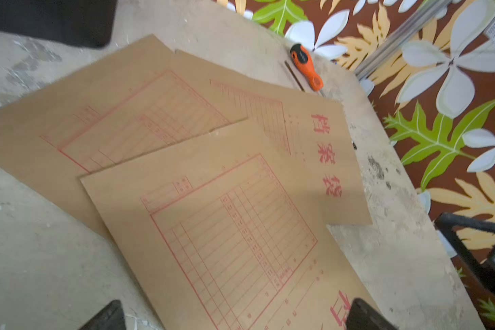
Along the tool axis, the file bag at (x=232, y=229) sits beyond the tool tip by 140 millimetres.
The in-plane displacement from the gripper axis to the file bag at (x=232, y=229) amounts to 8 millimetres to the left and 67 millimetres down.
